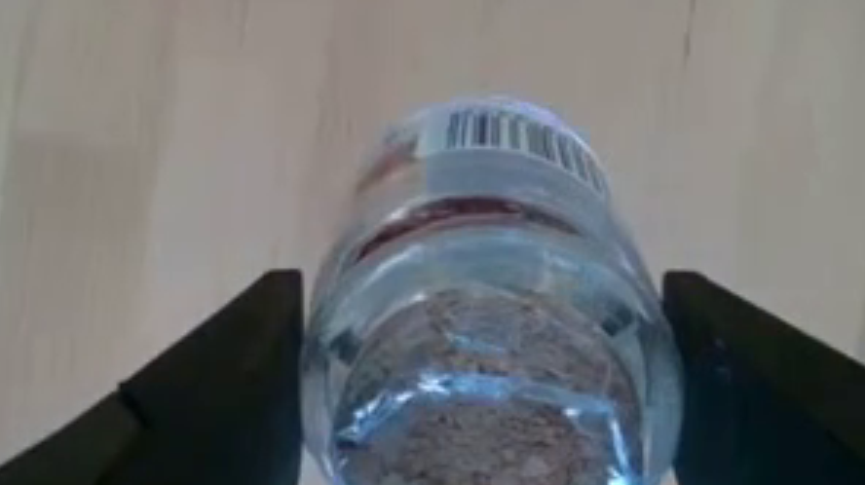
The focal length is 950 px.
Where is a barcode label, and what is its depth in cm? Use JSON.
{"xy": [477, 127], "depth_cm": 12.4}
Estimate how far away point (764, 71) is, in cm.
30.7
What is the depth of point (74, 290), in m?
0.300
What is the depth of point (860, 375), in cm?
7.8
